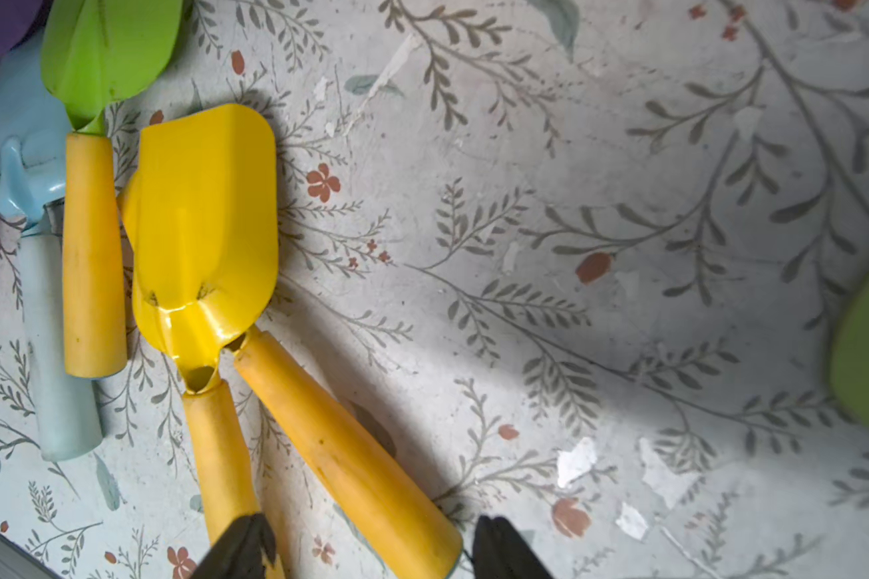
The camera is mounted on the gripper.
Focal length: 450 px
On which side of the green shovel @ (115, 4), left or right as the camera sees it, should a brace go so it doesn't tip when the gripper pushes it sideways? left
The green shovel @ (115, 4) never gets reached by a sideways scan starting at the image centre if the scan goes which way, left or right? right
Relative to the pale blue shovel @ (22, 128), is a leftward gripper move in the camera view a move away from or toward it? toward
